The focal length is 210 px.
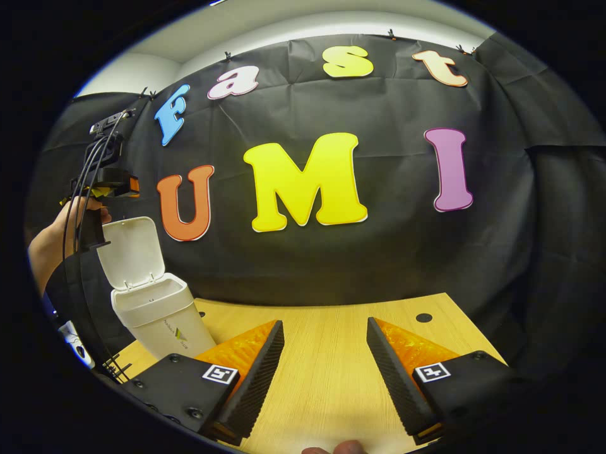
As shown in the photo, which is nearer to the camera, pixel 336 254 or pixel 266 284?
pixel 336 254

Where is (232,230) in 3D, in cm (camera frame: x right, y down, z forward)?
(-24.5, 1.2, 67.4)

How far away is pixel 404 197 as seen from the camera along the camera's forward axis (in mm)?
541

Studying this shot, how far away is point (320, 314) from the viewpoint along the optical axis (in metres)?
0.66

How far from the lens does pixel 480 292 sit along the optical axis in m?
0.55

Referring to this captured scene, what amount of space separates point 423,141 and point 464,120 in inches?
9.28

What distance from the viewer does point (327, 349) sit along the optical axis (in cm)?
46.5

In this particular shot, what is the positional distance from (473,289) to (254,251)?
0.87m

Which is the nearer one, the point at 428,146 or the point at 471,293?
the point at 428,146

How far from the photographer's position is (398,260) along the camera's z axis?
598 mm

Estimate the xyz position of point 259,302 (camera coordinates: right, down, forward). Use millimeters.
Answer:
(-182, 337, 742)

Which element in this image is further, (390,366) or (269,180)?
(269,180)

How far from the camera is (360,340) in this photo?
18.89 inches

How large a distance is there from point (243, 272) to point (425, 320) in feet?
2.16

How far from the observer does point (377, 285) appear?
64.1 centimetres

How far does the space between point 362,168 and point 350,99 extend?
293mm

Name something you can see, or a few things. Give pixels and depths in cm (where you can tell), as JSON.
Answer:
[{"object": "bin", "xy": [161, 315]}, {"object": "wooden table", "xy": [325, 372], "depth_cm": 37.2}]

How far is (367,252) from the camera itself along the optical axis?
606 millimetres
